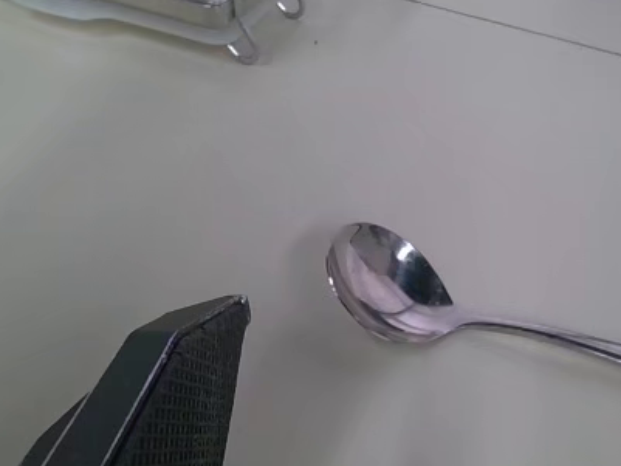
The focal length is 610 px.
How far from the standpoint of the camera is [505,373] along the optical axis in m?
0.181

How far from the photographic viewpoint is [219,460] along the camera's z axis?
86 mm

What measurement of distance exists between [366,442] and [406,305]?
4.8 cm

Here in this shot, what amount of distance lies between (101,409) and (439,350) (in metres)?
0.137

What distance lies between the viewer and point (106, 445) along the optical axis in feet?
0.198

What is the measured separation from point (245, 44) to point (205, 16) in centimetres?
2.2

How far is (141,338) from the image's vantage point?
0.253 ft

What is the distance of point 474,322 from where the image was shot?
0.631 feet

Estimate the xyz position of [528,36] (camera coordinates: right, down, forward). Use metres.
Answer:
(0.122, -0.110, 0.339)

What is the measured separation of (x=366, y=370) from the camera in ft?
0.593

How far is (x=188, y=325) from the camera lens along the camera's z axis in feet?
0.265

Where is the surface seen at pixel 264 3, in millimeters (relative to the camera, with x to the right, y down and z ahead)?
(-24, -122, 337)

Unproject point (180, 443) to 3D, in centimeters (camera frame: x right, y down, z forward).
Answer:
(-1.5, 2.5, 7.2)

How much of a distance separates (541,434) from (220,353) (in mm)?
117

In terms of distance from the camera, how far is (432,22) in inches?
13.43

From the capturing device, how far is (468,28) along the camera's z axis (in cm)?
33.9
